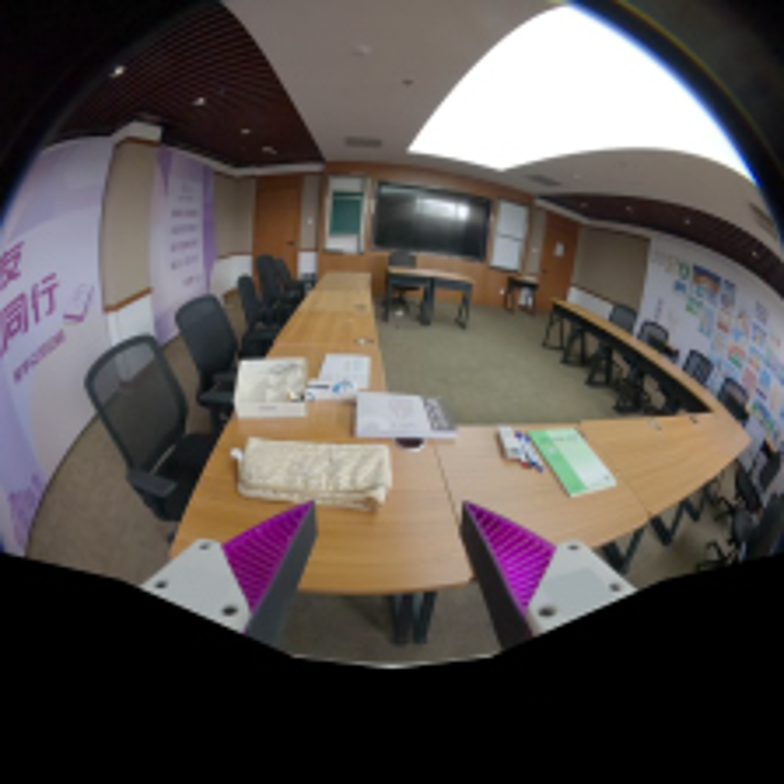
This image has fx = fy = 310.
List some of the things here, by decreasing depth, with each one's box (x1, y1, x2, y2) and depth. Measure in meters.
whiteboard: [490, 234, 522, 273]; 5.613 m
wooden door: [536, 214, 578, 312]; 5.517 m
whiteboard: [497, 200, 528, 242]; 5.253 m
black television screen: [374, 182, 490, 262]; 5.196 m
green chalkboard: [329, 192, 364, 234]; 4.927 m
black mesh office chair: [388, 248, 427, 312]; 4.771 m
wooden door: [252, 175, 301, 280]; 4.717 m
black mesh office chair: [584, 304, 637, 385]; 3.532 m
black mesh office chair: [273, 256, 308, 301]; 3.103 m
black mesh office chair: [612, 322, 668, 413]; 2.739 m
black mesh office chair: [256, 256, 301, 326]; 2.618 m
black mesh office chair: [238, 273, 280, 343]; 2.148 m
black mesh office chair: [175, 294, 273, 430]; 1.436 m
white box: [234, 357, 308, 420]; 0.890 m
white book: [354, 392, 455, 438]; 0.875 m
black mesh office chair: [84, 336, 217, 522]; 0.837 m
green book: [528, 427, 616, 497]; 0.825 m

